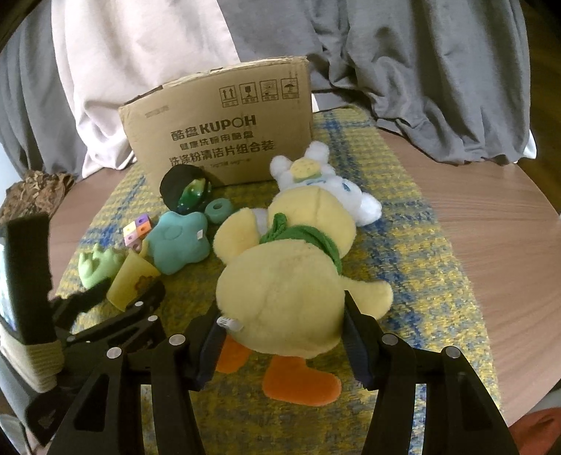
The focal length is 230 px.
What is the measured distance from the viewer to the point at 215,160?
26.7 cm

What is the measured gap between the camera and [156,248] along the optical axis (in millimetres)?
205

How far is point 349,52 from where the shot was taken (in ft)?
1.028

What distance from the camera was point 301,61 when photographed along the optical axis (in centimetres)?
18.3

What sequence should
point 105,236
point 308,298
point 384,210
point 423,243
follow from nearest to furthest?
point 308,298 → point 423,243 → point 384,210 → point 105,236

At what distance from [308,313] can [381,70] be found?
1.592 ft

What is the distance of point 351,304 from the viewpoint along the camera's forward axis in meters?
0.100

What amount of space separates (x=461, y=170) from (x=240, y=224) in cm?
38.7

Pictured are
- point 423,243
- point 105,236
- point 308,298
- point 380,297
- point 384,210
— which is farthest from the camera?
point 105,236

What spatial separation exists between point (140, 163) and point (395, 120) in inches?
17.96

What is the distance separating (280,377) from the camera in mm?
97

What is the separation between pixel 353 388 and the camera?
0.400 ft

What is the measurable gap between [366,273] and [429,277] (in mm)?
63

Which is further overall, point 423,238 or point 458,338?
point 423,238

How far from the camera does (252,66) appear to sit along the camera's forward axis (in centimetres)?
18.6

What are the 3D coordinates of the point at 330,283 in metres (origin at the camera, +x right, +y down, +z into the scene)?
(0.023, 0.026, 0.102)

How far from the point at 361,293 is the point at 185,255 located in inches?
6.37

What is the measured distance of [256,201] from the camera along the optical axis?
10.72 inches

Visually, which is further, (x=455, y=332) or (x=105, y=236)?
(x=105, y=236)

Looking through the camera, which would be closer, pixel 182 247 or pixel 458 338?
pixel 458 338

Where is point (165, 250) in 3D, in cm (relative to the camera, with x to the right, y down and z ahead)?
(-11.3, 2.2, 20.3)

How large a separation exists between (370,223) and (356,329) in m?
0.166

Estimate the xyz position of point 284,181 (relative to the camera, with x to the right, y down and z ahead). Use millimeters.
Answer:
(3, -42, 205)
